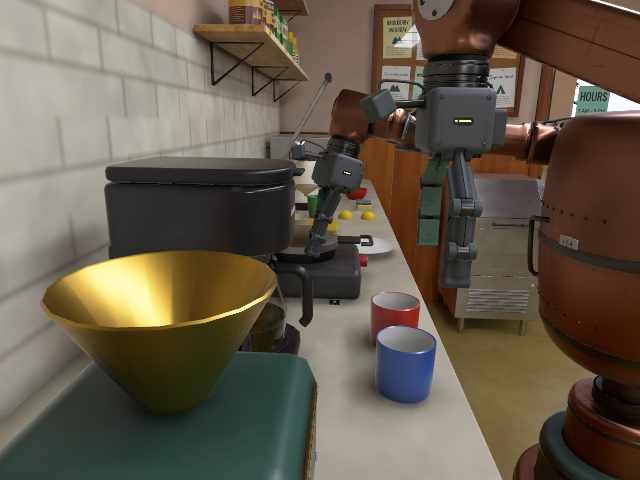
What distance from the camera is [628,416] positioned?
91.1 cm

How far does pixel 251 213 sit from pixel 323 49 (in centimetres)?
262.8

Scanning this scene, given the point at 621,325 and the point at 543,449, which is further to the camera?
the point at 543,449

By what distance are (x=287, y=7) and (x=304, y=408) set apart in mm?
2646

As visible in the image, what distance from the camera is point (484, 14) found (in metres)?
0.408

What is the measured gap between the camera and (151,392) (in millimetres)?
227

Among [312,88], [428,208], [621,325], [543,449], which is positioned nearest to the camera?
[428,208]

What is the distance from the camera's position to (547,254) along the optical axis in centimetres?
90.1

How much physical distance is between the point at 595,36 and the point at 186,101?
104.3 cm

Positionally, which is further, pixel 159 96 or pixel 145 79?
pixel 159 96

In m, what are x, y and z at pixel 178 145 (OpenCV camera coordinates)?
(-0.365, -0.244, 1.168)

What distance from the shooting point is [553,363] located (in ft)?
8.203

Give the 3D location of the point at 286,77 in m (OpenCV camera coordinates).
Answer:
(-0.191, -0.925, 2.576)

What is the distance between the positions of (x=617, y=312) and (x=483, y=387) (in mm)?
1650

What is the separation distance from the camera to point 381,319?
0.749 meters

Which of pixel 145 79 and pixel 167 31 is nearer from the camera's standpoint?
pixel 145 79

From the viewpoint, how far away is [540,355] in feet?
8.479

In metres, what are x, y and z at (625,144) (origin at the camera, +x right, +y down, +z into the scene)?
(0.486, -0.152, 0.720)

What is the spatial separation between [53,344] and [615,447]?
104.2 centimetres

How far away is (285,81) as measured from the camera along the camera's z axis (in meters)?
2.977

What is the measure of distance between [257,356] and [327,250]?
704mm

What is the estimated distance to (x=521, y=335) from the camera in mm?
2812

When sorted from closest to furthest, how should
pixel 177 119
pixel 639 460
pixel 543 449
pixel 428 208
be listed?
pixel 428 208 → pixel 639 460 → pixel 543 449 → pixel 177 119
